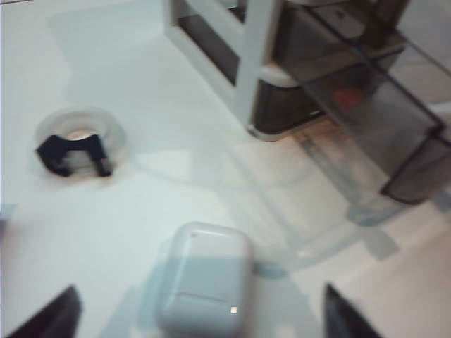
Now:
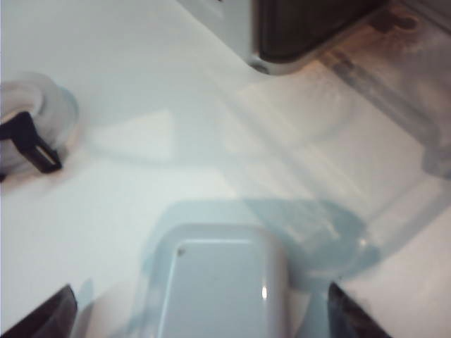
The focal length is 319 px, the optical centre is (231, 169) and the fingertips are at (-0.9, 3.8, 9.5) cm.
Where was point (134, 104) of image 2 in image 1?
[166, 141]
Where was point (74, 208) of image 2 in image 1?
[117, 203]
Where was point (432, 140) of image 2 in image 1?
[354, 200]
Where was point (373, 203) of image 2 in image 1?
[311, 232]
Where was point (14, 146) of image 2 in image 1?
[87, 155]
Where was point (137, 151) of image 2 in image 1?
[165, 173]
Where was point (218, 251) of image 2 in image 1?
[215, 238]
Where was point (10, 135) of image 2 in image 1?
[86, 148]
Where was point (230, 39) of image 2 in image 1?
[236, 111]
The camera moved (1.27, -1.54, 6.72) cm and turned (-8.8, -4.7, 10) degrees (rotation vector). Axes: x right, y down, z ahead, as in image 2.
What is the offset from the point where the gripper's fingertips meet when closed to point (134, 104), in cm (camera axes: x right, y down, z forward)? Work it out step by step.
Same point in image 1: (166, 141)
Lens distortion: small
Without the rotation = (166, 141) rotated by (8.8, 4.7, -10) degrees = (183, 101)
Shift in x = 183 - 134 = 49 px
Pixels from centre = 183 - 231 = -48 px
Depth = (focal length * move right - pixels from centre * move ahead) / shift = (319 * 1.27 - (-48) * 6.72) / 49 = (405.13 - (-322.56)) / 49 = 727.69 / 49 = 14.9 cm
Right of the camera = (x - centre x) * depth / focal length = (134 - 231) * 14.9 / 319 = -4.5 cm
Down from the camera = (y - centre y) * depth / focal length = (104 - 169) * 14.9 / 319 = -3.0 cm
From the fingertips = (right, down, depth) - fingertips = (-4.5, -3.0, 14.9) - (-0.9, 3.8, 9.5) = (-3.6, -6.8, 5.4) cm
If I closed now, would that point be between the fingertips? no
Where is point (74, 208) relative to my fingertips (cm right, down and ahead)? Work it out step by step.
Same point in image 1: (117, 203)
Lens distortion: small
Without the rotation = (117, 203) rotated by (8.8, 4.7, -10) degrees = (150, 170)
Shift in x = 150 - 74 = 76 px
Pixels from centre = 150 - 231 = -81 px
Depth = (focal length * move right - pixels from centre * move ahead) / shift = (319 * 1.27 - (-81) * 6.72) / 76 = (405.13 - (-544.32)) / 76 = 949.45 / 76 = 12.5 cm
Right of the camera = (x - centre x) * depth / focal length = (74 - 231) * 12.5 / 319 = -6.2 cm
Down from the camera = (y - centre y) * depth / focal length = (208 - 169) * 12.5 / 319 = 1.5 cm
From the fingertips = (right, down, depth) - fingertips = (-6.2, 1.5, 12.5) - (-0.9, 3.8, 9.5) = (-5.3, -2.3, 3.0) cm
If I closed now, would that point be between the fingertips? no
